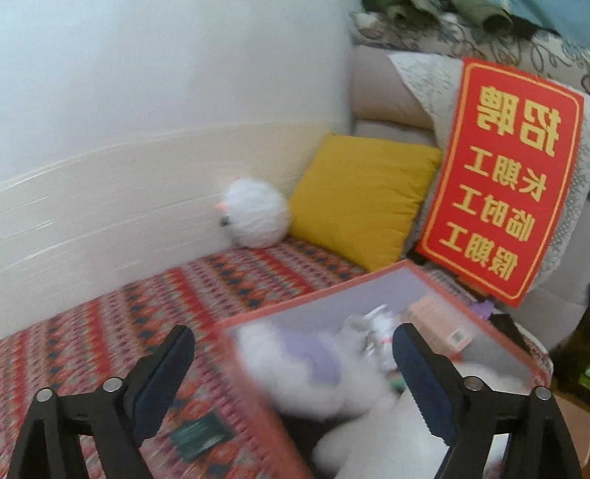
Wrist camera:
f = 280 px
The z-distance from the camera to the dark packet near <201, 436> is 27.0 cm.
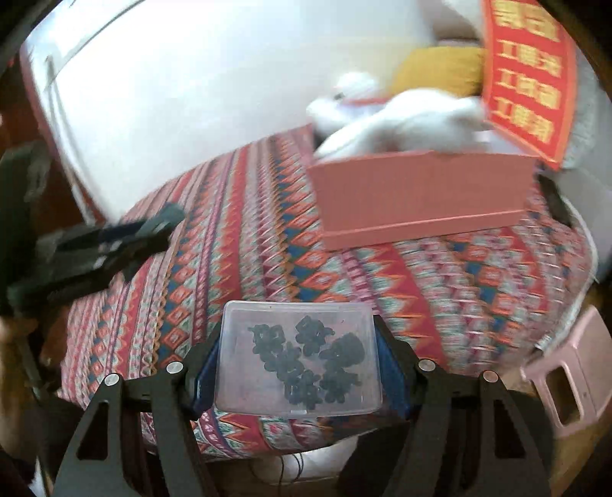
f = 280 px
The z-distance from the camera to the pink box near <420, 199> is 30.1 cm.
